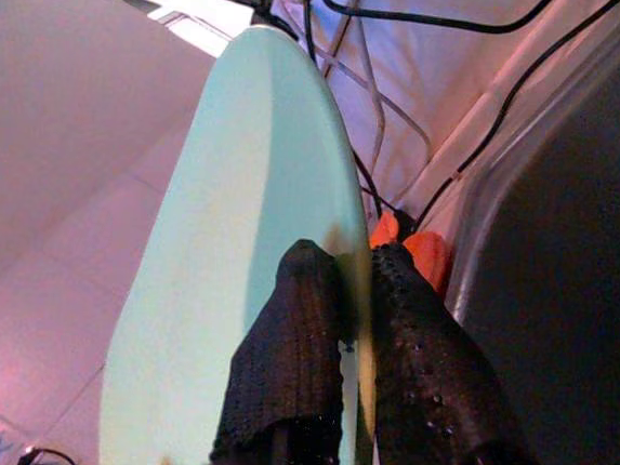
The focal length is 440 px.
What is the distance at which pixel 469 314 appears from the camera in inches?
12.18

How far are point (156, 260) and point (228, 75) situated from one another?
11.5 centimetres

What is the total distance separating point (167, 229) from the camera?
243 mm

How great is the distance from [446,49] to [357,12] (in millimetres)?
124

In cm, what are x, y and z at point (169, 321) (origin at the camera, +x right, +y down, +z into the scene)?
(-6.9, 4.4, 21.6)

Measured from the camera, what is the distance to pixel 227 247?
18.1 centimetres

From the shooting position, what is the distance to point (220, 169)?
0.660ft

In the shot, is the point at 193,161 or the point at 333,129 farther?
the point at 193,161

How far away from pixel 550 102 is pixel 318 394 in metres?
0.379

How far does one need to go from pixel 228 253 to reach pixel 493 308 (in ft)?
0.722

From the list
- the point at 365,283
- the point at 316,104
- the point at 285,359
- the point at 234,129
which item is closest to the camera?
the point at 285,359

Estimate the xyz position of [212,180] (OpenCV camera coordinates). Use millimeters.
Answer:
(-46, -25, 207)

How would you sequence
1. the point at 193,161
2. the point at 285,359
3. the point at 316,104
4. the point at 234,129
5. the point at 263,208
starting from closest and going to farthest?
the point at 285,359
the point at 316,104
the point at 263,208
the point at 234,129
the point at 193,161

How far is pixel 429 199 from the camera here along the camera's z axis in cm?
53.9

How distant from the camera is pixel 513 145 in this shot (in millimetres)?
383

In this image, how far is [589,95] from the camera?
1.007 feet

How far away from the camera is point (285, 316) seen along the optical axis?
69mm

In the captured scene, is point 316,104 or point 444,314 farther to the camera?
point 316,104

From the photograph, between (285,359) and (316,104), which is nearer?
(285,359)

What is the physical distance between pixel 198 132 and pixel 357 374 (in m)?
0.176

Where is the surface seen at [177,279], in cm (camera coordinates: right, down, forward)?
(-6.6, 2.3, 21.8)

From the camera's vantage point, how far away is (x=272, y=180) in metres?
0.157
